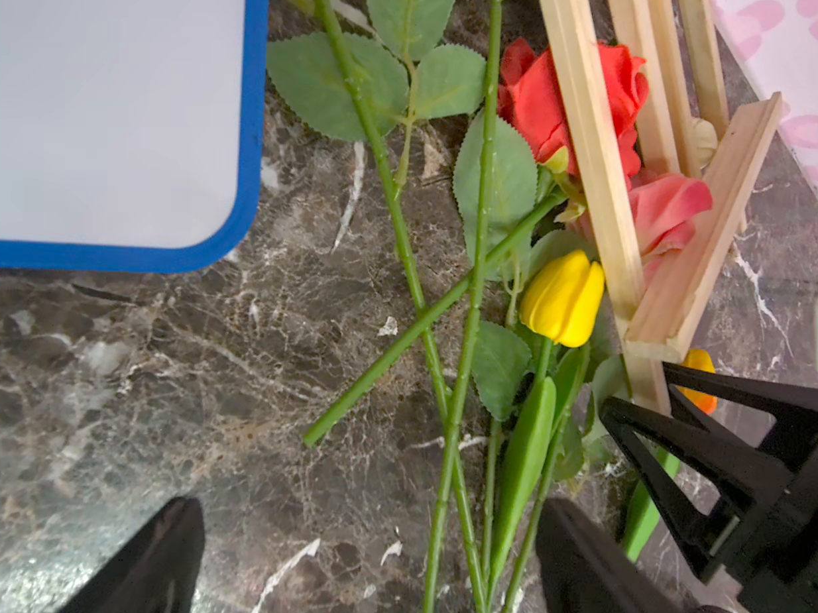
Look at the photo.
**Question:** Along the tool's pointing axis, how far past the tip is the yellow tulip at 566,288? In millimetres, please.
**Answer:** about 126 millimetres

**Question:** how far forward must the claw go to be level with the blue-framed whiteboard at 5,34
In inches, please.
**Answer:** about 1.8 inches

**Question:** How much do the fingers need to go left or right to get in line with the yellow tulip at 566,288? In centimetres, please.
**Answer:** 9.5 centimetres right

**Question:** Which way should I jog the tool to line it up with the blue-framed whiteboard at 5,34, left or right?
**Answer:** left

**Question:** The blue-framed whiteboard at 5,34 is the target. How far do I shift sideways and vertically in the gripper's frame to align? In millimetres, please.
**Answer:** 78 millimetres left; 87 millimetres up

